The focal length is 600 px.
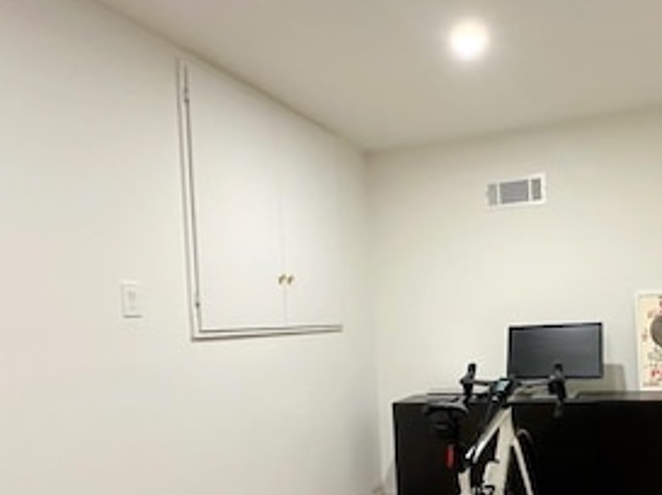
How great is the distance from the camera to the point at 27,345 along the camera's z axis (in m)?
1.97

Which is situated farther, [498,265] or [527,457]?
[498,265]

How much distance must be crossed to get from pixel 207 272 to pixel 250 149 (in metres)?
0.73

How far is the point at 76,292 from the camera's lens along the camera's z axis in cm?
215

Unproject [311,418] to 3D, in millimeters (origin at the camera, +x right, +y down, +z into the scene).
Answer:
(-80, 974, 3299)

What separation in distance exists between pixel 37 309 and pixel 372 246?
98.0 inches

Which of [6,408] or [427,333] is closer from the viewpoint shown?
[6,408]

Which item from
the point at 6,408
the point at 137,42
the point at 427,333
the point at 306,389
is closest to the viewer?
the point at 6,408

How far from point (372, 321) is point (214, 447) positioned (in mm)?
1747

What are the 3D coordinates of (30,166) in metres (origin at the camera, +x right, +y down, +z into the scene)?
(-0.89, -0.22, 2.09)

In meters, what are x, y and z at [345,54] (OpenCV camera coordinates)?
(0.10, -0.81, 2.79)

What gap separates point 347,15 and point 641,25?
3.94 ft

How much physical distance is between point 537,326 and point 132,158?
241 centimetres

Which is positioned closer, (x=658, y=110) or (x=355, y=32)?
(x=355, y=32)

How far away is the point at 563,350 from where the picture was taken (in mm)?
3364

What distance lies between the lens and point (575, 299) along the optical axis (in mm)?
3503

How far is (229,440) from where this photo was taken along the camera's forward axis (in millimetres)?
2691

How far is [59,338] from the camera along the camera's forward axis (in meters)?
2.07

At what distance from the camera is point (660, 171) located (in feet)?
11.0

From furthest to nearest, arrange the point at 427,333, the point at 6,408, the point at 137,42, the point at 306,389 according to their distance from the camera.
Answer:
the point at 427,333 > the point at 306,389 > the point at 137,42 > the point at 6,408

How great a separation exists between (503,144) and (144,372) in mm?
2584

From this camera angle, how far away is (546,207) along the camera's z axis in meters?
3.64

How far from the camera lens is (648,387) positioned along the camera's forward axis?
3.18 m
